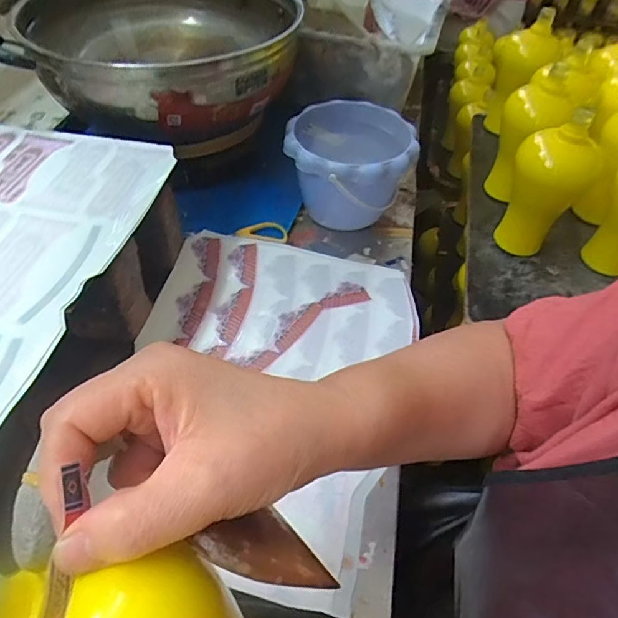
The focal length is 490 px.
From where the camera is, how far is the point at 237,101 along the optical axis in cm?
54.0

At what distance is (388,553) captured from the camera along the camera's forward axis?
0.384 m

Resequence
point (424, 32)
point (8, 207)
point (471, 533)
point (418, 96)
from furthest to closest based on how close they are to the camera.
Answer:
1. point (418, 96)
2. point (424, 32)
3. point (8, 207)
4. point (471, 533)

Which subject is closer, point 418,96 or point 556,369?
point 556,369

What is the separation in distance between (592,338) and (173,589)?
0.784 ft

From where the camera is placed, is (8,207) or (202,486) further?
(8,207)

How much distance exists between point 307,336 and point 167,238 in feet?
0.592

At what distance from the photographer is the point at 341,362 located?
19.76 inches

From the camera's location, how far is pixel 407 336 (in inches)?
20.56

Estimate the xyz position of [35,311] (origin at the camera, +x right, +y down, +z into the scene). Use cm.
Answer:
(-20.2, 0.2, 35.9)

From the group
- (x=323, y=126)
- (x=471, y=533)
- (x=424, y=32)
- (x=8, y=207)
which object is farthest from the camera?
(x=424, y=32)

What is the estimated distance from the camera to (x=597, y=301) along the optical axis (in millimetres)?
281

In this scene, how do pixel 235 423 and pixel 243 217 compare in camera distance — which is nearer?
pixel 235 423

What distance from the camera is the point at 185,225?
63.6 cm

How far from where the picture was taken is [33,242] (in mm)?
407

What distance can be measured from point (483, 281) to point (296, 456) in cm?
56.8

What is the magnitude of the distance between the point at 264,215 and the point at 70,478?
0.522m

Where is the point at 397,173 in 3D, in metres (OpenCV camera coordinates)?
(0.099, -0.152, 0.543)

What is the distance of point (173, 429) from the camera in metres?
0.186

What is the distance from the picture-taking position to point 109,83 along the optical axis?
49.1 centimetres

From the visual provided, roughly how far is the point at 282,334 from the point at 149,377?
1.101ft

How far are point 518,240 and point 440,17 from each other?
37.0cm

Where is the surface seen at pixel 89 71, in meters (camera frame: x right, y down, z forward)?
(-0.217, -0.234, 0.479)
